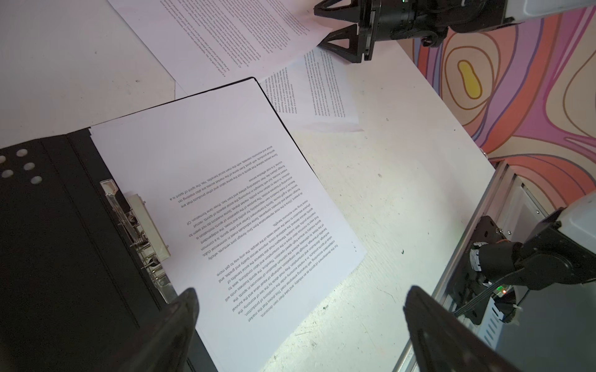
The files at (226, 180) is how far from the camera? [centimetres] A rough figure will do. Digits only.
27
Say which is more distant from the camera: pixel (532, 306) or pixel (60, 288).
pixel (532, 306)
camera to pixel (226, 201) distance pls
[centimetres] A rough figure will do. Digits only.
26
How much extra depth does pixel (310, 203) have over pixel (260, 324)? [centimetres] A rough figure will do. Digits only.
7
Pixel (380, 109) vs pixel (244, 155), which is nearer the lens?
pixel (244, 155)
